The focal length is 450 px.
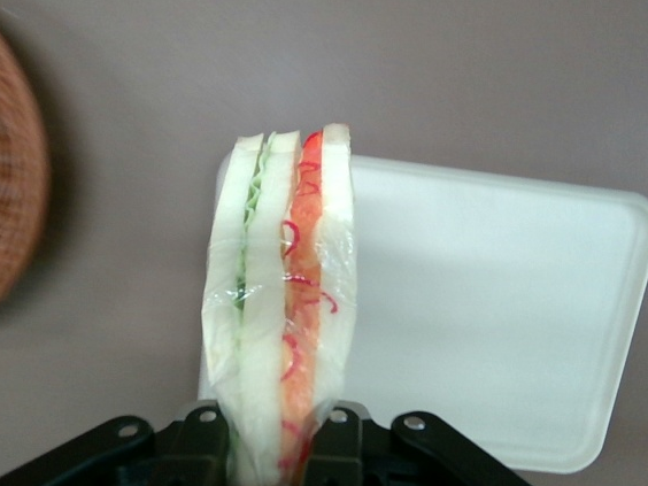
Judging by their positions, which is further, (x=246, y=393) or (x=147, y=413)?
(x=147, y=413)

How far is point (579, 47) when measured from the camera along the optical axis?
368 millimetres

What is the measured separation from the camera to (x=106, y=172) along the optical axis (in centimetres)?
36.5

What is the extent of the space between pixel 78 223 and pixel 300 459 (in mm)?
335

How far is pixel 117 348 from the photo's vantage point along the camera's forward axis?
0.394 metres

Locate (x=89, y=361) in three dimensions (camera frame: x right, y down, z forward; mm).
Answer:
(-212, 107, 394)

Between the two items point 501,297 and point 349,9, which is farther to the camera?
point 501,297

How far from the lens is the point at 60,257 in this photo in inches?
14.79

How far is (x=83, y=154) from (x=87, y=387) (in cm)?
20.9

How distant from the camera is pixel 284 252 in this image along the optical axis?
140 mm

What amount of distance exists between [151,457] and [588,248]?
1.340ft

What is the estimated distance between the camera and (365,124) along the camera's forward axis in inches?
14.59

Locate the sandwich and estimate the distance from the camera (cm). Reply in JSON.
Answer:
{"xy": [278, 300], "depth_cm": 13.2}

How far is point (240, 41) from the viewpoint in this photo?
354 mm

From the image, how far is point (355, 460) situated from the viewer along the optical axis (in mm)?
94

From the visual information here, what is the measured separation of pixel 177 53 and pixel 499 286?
33.7 cm

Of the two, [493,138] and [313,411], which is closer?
[313,411]

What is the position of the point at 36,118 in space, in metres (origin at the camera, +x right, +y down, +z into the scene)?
(-0.201, -0.087, 0.303)
